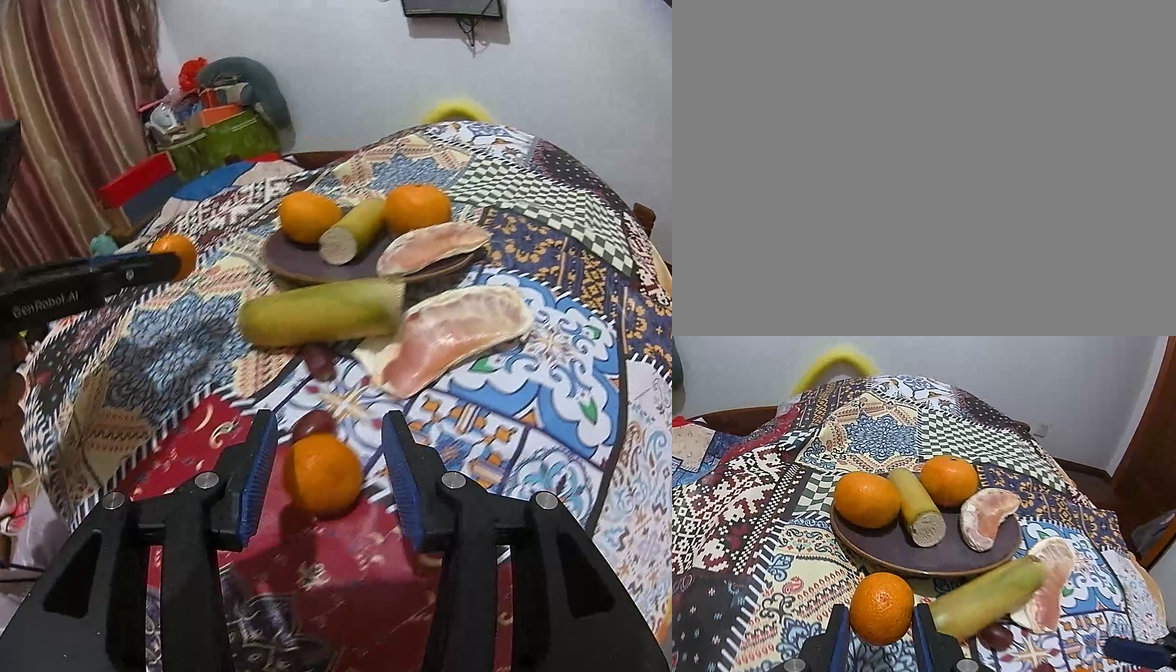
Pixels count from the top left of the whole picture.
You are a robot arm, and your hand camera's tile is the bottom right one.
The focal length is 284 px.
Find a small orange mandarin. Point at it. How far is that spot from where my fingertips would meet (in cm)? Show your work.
Where the fingertips would meet: at (882, 615), depth ≈ 13.1 cm
Small orange mandarin: at (881, 608), depth ≈ 11.1 cm
Forward = object depth - fingertip depth = 11.1 - 13.1 = -2.0 cm
Right of the fingertips ≈ 0.0 cm
Down from the fingertips ≈ -0.8 cm
Total distance = √(forward² + right² + down²) = √((-2.0)² + 0.0² + (-0.8)²) = 2.2 cm
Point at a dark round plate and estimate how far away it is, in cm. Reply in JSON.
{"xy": [928, 553], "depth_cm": 24.7}
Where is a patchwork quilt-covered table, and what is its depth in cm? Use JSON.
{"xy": [708, 530], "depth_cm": 23.3}
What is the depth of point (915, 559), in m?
0.24
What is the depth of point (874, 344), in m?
1.10
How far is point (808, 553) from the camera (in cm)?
22.7
